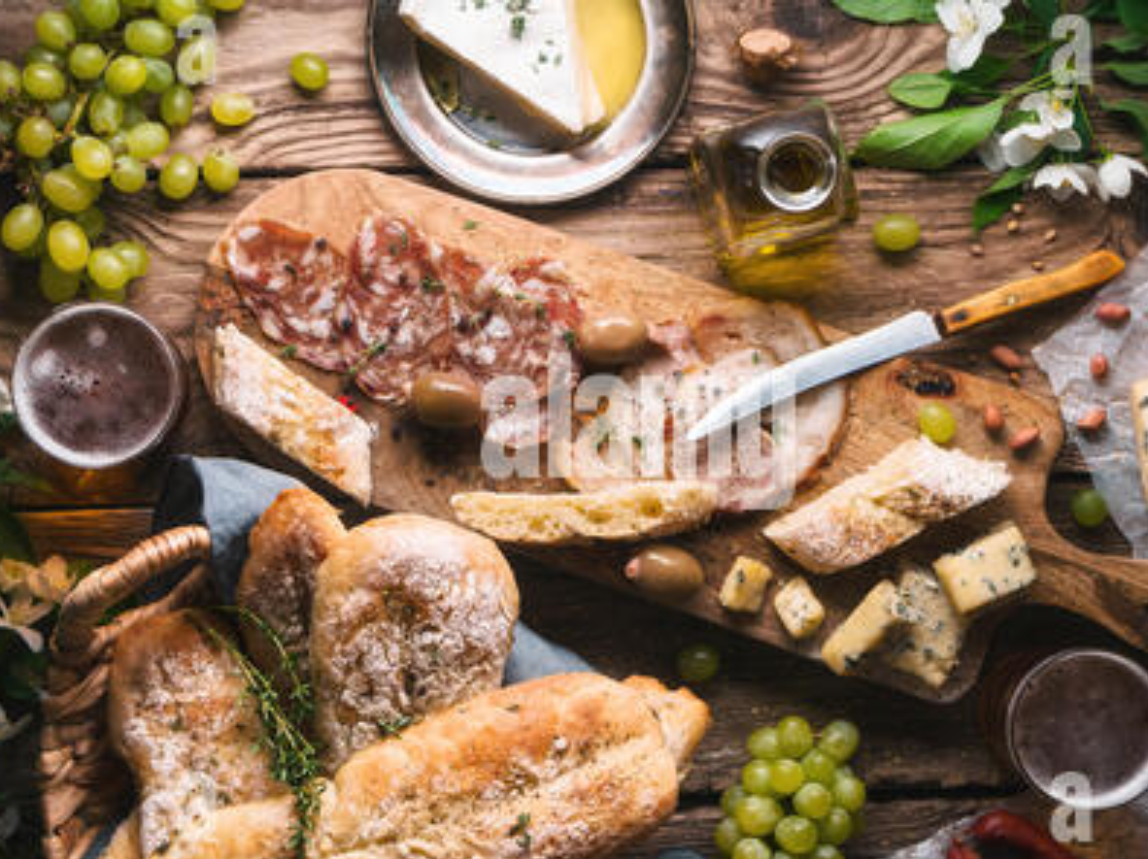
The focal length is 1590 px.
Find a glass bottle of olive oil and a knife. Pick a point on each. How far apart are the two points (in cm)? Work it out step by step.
Glass bottle of olive oil: pixel (776, 196), depth: about 72.7 cm
Knife: pixel (904, 339), depth: about 73.9 cm
Difference in the image plane: about 8.9 cm
Depth difference = 73.9 - 72.7 = 1.2 cm
Total distance = sqrt(difference in the image plane^2 + depth difference^2) = sqrt(8.9^2 + 1.2^2) = 9.0 cm
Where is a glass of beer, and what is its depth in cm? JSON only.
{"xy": [1079, 726], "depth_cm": 71.6}
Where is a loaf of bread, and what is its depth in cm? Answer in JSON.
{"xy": [482, 790], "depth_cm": 63.6}
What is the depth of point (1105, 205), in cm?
76.6
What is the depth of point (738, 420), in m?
0.737
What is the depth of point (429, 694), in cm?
65.7
